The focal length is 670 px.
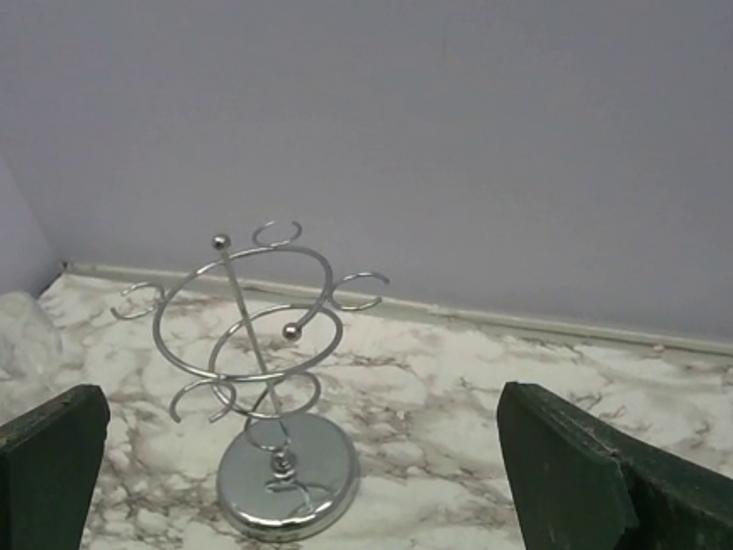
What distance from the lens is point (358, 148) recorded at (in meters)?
0.75

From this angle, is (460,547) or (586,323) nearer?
(460,547)

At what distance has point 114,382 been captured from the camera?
811mm

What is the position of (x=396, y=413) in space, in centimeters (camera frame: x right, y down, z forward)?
(3.2, 15.1, 72.4)

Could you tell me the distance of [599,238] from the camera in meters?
0.73

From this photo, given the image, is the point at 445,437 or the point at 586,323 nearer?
the point at 445,437

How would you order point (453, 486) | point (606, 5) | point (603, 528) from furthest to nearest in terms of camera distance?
point (453, 486) > point (606, 5) > point (603, 528)

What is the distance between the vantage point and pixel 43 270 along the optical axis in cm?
102.9

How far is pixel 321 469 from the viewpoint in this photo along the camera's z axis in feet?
2.15

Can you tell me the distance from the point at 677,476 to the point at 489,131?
2.053ft

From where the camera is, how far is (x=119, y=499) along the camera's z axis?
26.62 inches

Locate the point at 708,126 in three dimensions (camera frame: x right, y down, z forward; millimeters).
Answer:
(306, -132, 619)

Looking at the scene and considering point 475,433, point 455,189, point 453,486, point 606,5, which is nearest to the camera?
point 606,5

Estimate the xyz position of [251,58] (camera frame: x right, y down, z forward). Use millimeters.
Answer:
(-122, -229, 718)

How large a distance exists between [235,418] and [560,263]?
0.41 metres

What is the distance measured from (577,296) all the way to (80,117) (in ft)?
2.15

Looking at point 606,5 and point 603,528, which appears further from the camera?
point 606,5

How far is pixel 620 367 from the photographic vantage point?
73.7 centimetres

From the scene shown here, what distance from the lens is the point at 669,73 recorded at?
601 mm

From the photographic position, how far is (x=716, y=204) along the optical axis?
66.3cm

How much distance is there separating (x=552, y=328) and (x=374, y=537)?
1.094 ft

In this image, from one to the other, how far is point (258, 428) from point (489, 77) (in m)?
0.42

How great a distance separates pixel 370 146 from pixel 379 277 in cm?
17.8
